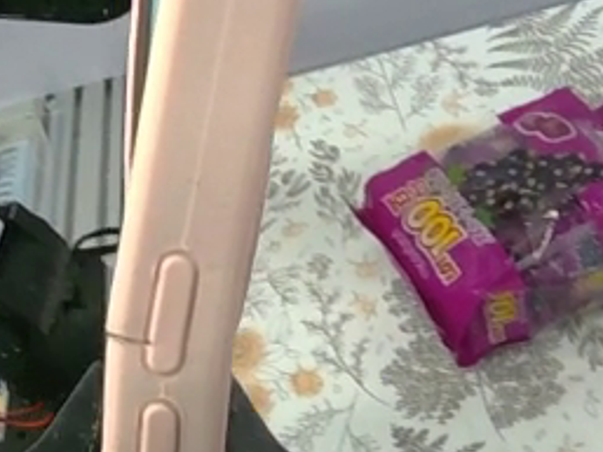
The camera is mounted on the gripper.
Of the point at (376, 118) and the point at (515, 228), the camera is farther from the point at (376, 118).
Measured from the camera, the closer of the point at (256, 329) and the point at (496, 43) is the point at (256, 329).
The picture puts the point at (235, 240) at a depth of 85mm.
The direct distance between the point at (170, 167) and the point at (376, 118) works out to 659mm.
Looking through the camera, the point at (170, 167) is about 82mm away.
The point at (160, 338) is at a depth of 85mm.
